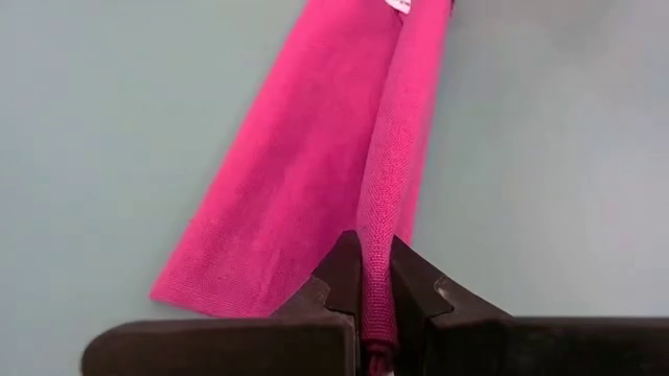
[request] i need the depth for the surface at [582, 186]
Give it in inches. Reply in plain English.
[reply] It's 6.5 inches away.
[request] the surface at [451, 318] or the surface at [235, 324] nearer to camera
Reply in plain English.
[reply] The closer one is the surface at [235, 324].
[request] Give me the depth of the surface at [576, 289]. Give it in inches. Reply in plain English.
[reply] Around 5.7 inches.
